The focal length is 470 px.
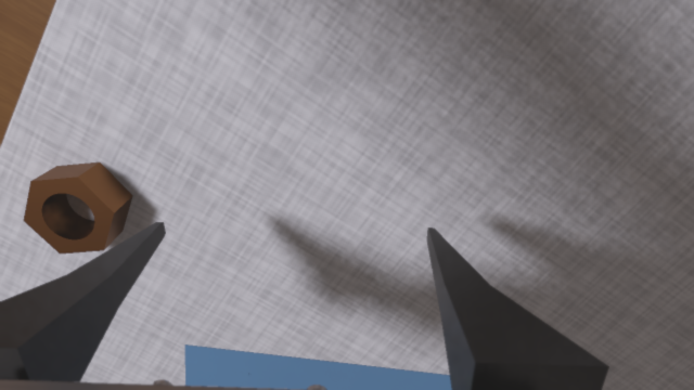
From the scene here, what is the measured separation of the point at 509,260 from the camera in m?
0.248

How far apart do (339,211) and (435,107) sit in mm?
69

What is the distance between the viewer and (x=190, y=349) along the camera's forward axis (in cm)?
27.6

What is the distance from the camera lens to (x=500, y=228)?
240 mm

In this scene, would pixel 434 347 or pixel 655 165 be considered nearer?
pixel 655 165

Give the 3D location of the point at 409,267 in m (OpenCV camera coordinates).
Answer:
(0.033, 0.038, 0.251)

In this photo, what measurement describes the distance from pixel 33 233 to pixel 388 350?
0.669 feet

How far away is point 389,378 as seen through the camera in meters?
0.282

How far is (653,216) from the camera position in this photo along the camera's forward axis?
23.6 centimetres

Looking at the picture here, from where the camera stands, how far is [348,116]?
0.219 metres

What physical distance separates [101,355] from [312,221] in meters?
0.158

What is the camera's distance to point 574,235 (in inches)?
9.50

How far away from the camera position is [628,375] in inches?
10.92

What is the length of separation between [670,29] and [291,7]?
0.162 metres

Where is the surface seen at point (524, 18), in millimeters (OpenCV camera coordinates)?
(75, -75, 200)

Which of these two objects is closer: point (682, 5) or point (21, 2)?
point (682, 5)

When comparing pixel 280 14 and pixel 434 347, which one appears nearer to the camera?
pixel 280 14
